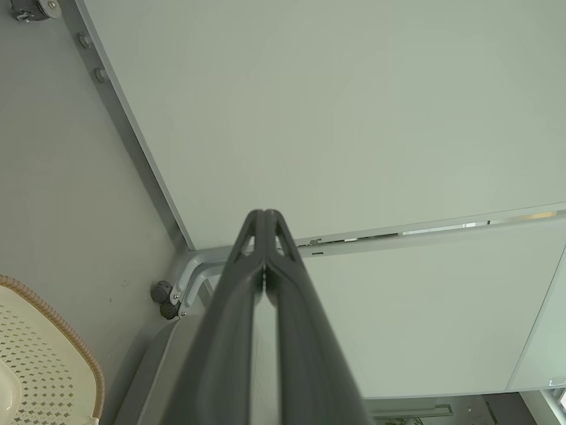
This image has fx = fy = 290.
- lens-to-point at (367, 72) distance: 25.5 in
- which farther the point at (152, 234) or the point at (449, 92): The point at (152, 234)
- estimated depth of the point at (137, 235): 30.8 in
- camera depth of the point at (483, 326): 44.4 in
